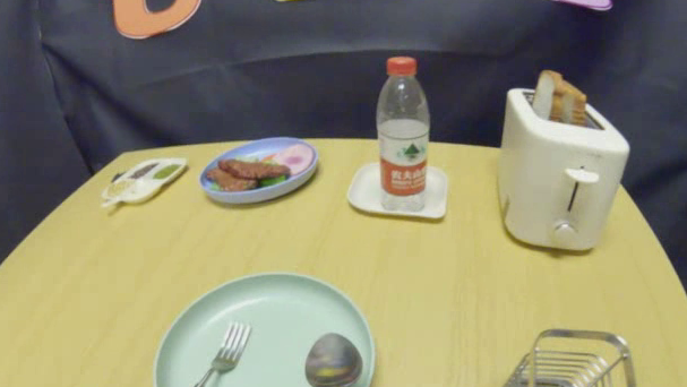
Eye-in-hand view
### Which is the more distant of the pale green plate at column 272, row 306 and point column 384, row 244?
Point column 384, row 244.

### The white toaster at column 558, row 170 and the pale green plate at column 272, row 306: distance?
341 mm.

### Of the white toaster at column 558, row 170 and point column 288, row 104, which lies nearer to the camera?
The white toaster at column 558, row 170.

